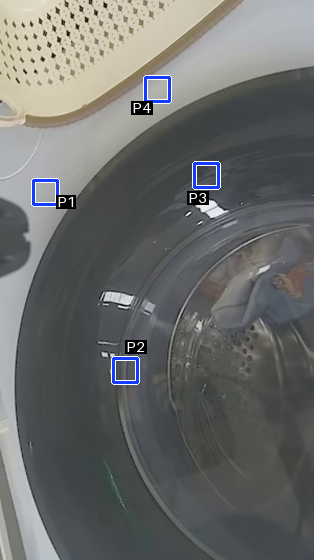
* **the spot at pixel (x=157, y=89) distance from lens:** 49 cm
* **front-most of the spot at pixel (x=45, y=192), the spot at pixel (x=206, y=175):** the spot at pixel (x=206, y=175)
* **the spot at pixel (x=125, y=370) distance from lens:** 47 cm
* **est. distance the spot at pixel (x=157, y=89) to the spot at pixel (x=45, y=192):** 16 cm
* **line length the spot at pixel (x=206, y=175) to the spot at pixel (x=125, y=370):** 19 cm
